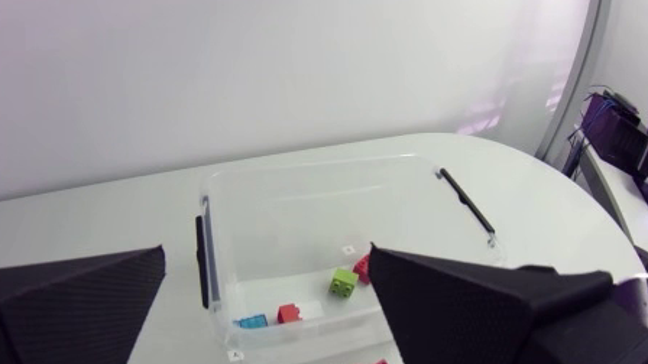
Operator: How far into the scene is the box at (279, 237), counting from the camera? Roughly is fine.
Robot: 40 centimeters.
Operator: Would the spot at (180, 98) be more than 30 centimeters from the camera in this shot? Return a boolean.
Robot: True
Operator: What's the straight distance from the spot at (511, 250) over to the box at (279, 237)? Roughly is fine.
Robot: 45 centimeters
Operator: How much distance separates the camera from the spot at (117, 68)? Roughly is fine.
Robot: About 42 centimeters from the camera.
